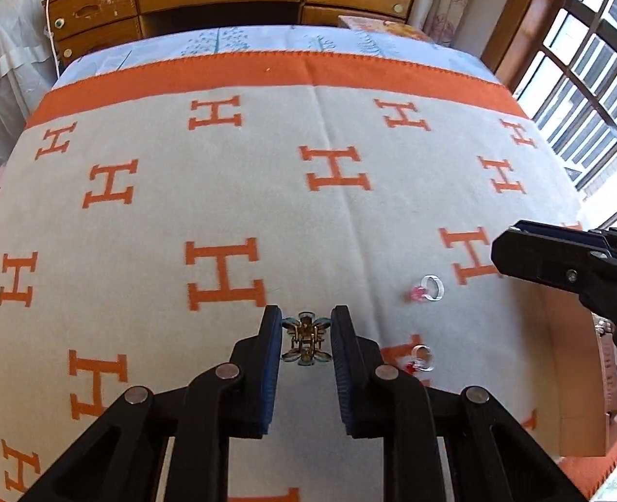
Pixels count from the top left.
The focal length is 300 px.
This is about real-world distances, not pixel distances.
Query: Quick check: how far is the point at (413, 115) from the point at (378, 181)? Reply in plain English.
Result: They're about 0.104 m apart.
Query: dist the point at (162, 270) to the point at (245, 266)? Reply in plain English.
Result: About 0.052 m.
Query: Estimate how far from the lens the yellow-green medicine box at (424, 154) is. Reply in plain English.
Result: I can't answer that: there isn't a yellow-green medicine box in the photo.
Query: Guess how far the blanket at (158, 212) is from the lens. Reply in plain English.
Result: 0.182 m, roughly.
